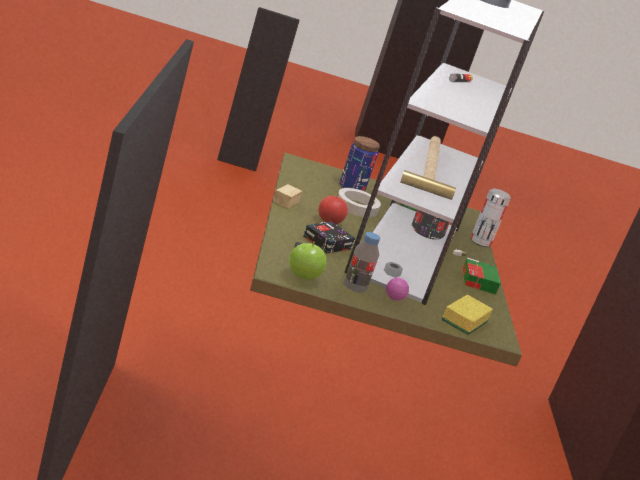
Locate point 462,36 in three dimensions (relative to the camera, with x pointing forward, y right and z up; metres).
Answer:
(4.933, 0.735, 1.050)

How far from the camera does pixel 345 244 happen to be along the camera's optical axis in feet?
6.621

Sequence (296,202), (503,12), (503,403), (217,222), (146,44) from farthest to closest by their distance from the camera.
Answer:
(146,44) → (217,222) → (503,403) → (296,202) → (503,12)

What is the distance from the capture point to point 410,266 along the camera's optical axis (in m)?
2.034

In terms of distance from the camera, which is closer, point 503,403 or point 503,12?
point 503,12

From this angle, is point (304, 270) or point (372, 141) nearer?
point (304, 270)

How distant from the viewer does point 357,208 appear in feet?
7.268

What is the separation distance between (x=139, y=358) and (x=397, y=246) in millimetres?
1058

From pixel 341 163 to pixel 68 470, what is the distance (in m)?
2.822

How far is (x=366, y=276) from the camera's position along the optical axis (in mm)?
1860

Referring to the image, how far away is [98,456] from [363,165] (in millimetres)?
982

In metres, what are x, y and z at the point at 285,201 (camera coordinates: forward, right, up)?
(2.134, -0.077, 0.086)

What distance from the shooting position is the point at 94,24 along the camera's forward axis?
5.806m

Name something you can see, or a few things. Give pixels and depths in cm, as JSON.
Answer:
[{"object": "box", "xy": [329, 237], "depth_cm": 199.4}, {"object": "jar", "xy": [359, 163], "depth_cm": 230.8}]

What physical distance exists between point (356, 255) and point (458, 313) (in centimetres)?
22.6

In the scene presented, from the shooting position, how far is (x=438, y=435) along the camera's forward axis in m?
2.926

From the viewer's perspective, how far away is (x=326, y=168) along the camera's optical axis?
2445 mm

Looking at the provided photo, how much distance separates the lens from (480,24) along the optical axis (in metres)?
1.702
